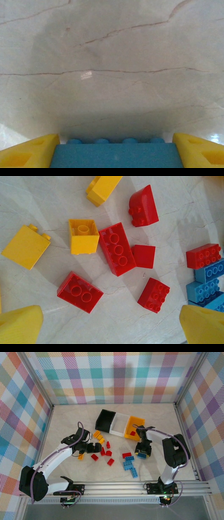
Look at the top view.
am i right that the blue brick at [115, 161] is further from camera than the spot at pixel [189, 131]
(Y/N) N
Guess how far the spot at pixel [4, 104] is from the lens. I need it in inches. approx. 3 inches
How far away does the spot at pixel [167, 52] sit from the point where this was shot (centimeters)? approx. 7 centimeters
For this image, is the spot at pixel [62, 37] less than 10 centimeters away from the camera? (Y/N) Y
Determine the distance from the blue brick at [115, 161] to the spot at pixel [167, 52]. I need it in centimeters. approx. 5 centimeters
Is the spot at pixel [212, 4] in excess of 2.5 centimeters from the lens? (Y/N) Y
